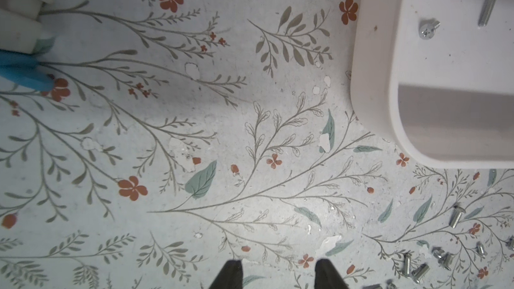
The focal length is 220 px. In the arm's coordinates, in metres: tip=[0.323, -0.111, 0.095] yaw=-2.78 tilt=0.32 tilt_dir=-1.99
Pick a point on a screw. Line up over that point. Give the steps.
Screw: pixel (489, 0)
Where the gripper would land: (260, 185)
Error right in the picture ≈ 0.196 m
Error up in the picture ≈ 0.141 m
Picture right, in the arm's axes = (cos(yaw), sin(yaw)) = (cos(-2.78), sin(-2.78)) = (-0.935, -0.354)
Picture up, in the arm's axes = (-sin(yaw), cos(yaw)) = (0.354, -0.935)
Move = error right * picture right + error up * picture up = 0.196 * (-0.935, -0.354) + 0.141 * (0.354, -0.935) = (-0.133, -0.201) m
Goal = tip + move = (0.323, -0.111) + (-0.133, -0.201) = (0.190, -0.312) m
Length of the move = sqrt((-0.133)^2 + (-0.201)^2) = 0.241 m
Lined up already (within 0.02 m)? 0.241 >= 0.02, so no
